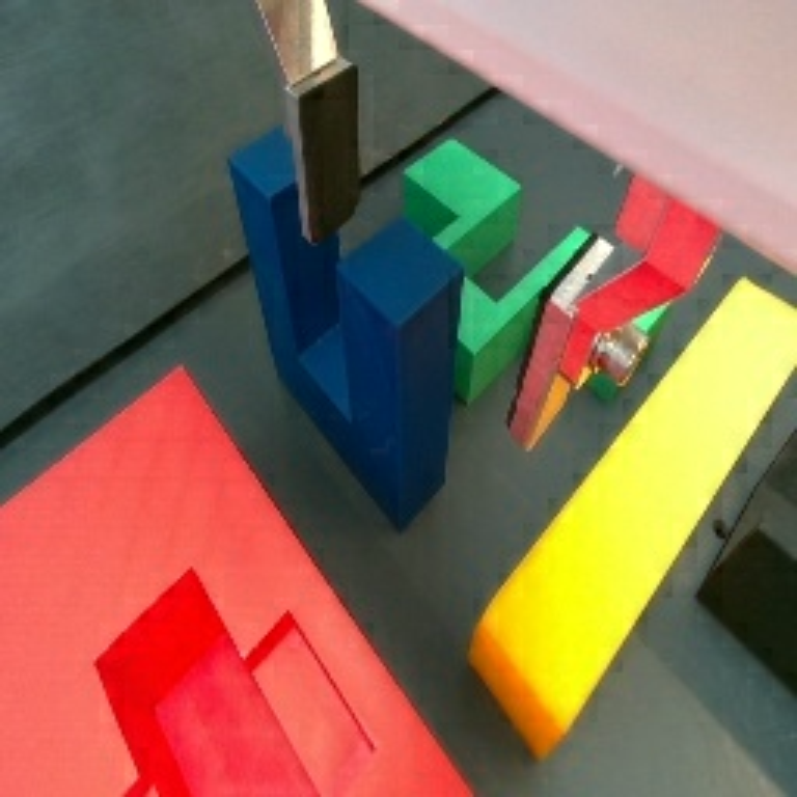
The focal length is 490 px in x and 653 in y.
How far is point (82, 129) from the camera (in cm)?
26.3
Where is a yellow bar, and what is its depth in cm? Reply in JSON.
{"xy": [552, 633], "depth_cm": 16.4}
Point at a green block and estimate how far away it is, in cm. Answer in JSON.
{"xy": [462, 200], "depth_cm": 29.2}
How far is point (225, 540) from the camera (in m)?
0.165
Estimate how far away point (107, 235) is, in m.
0.269
